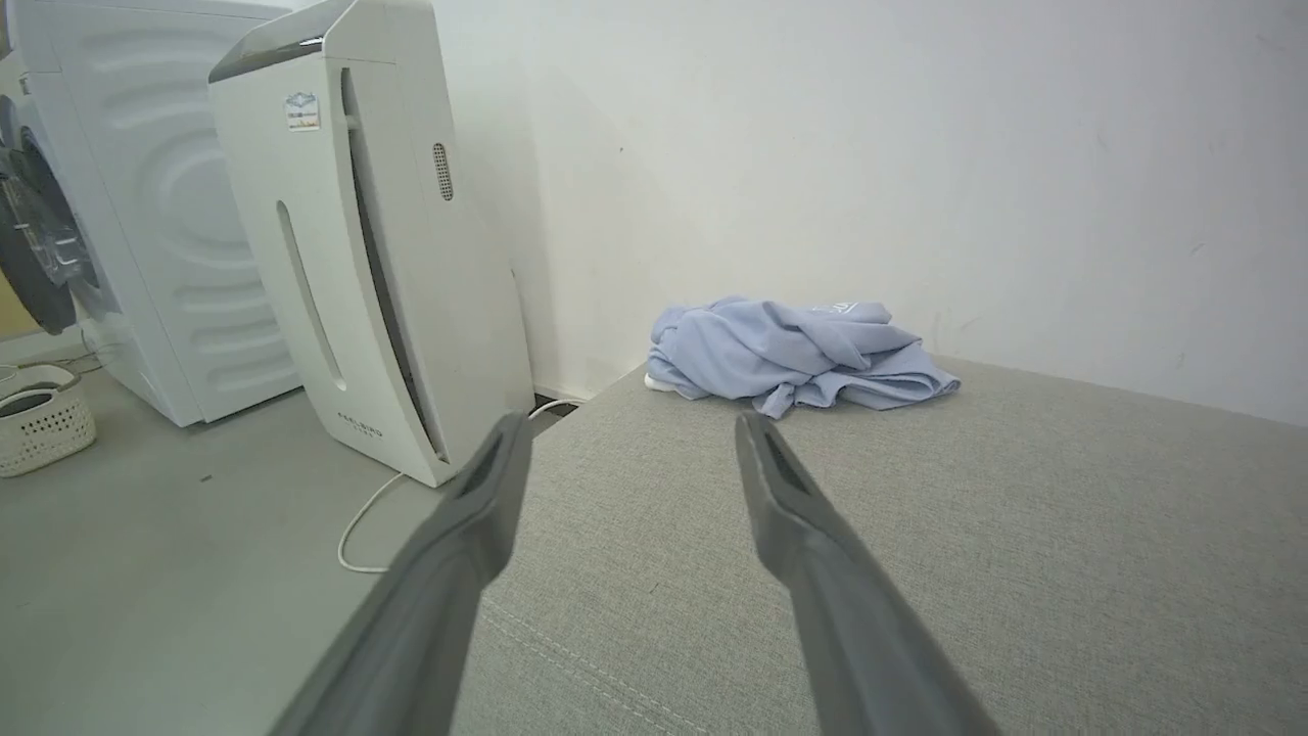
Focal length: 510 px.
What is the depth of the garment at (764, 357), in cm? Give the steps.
Physical size ≈ 24.7 cm
Edges: (649, 352), (934, 365)
Size in pixels = √((934 - 649)² + (365 - 352)²) = 285 px
Distance from the camera = focal length · physical size / size in pixels = 510 · 24.7 / 285 = 44.2 cm
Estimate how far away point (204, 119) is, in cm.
102.4
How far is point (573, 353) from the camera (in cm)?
112.6
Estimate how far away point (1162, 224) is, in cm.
52.8
